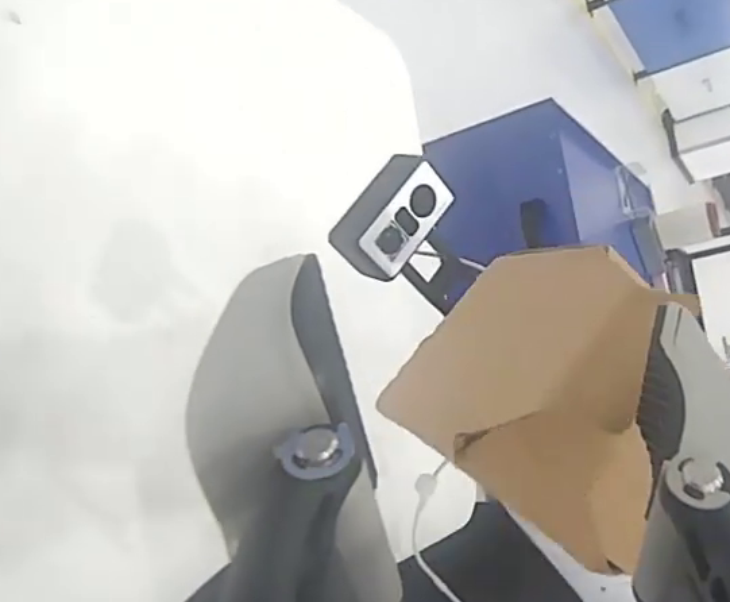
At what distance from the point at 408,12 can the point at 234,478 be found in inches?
100.89

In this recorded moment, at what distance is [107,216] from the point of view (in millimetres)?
462

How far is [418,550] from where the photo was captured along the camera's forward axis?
0.646 metres

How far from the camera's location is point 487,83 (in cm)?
282.2

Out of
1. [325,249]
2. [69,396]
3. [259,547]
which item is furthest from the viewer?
[325,249]

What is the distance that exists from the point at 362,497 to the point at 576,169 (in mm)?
862

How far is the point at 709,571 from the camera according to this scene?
0.073 metres

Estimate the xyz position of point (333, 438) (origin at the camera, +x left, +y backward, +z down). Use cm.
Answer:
(0.4, -9.7, 2.0)

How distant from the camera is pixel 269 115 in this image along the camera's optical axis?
0.611m

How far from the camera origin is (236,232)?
0.548 meters

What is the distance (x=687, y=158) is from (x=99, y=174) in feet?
21.055

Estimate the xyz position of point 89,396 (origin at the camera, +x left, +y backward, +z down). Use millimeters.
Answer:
(161, -422, 57)

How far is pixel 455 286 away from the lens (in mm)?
409

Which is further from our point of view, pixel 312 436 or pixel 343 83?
pixel 343 83

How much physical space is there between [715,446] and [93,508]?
39.0cm

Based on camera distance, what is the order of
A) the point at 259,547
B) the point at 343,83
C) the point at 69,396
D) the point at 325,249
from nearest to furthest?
the point at 259,547, the point at 69,396, the point at 325,249, the point at 343,83

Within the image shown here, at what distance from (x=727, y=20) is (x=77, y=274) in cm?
544.9

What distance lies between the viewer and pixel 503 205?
836 millimetres

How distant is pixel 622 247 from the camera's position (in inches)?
42.45

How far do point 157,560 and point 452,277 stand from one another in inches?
10.06

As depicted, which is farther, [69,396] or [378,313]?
[378,313]

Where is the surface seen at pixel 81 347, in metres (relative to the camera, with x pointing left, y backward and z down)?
(0.166, -0.426, 0.028)

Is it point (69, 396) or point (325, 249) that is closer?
point (69, 396)
